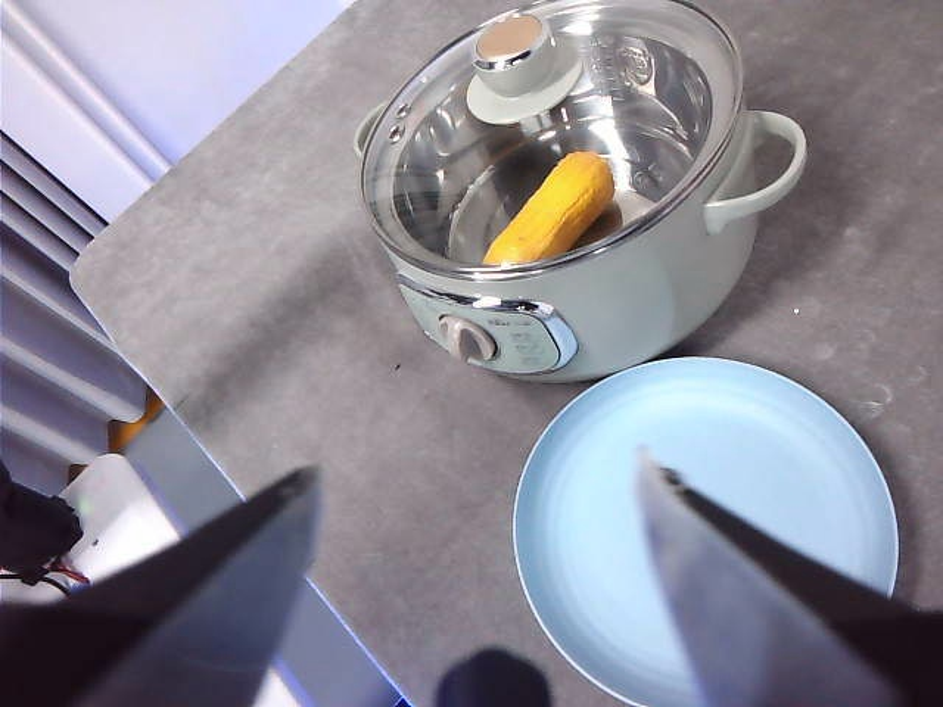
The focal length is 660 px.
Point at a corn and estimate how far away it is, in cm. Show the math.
Position in the image: (578, 190)
Edges: (530, 199), (576, 238)
Size in the image = √((576 - 530)² + (238 - 199)²) = 60 px
Actual size ≈ 4.1 cm
Depth = focal length · actual size / size in the image = 660 · 4.1 / 60 = 45.1 cm
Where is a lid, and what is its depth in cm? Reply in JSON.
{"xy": [634, 81], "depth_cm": 46.3}
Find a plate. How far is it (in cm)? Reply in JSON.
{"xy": [752, 441], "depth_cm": 39.3}
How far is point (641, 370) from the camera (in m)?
0.421
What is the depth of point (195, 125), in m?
1.400
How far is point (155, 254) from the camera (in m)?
0.723
